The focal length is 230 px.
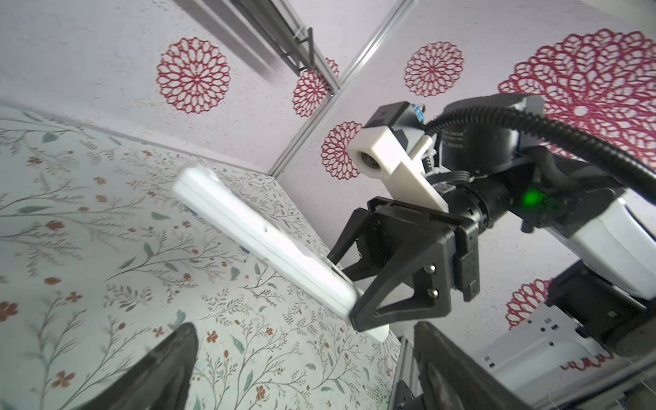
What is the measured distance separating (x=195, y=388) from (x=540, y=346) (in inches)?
19.28

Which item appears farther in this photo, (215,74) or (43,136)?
(215,74)

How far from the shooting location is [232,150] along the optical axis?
76.8cm

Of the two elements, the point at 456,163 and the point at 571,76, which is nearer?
the point at 456,163

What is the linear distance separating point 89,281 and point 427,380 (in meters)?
0.350

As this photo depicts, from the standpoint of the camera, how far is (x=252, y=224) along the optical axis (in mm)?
114

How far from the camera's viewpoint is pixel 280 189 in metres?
0.889

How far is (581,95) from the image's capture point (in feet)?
1.849

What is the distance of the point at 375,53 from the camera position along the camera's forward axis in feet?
2.722

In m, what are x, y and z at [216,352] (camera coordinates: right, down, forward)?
(-0.030, 0.046, 0.076)

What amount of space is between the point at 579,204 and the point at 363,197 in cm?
63.5

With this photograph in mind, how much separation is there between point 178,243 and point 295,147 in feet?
2.086

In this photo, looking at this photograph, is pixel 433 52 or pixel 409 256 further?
pixel 433 52

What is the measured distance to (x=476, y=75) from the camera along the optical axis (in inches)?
26.58

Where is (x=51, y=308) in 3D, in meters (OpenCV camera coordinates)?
(-0.256, 0.100, 0.228)

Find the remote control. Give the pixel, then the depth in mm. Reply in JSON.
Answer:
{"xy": [255, 237], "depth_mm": 116}

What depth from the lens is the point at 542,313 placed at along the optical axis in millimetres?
356

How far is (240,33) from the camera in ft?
1.774
